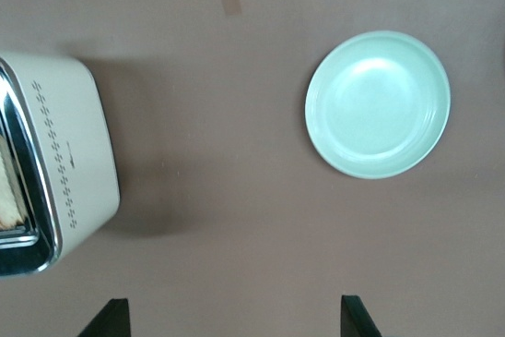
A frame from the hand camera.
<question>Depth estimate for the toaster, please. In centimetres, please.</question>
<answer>Looks like 37.5 centimetres.</answer>
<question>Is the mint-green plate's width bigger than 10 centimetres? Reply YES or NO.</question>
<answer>YES</answer>
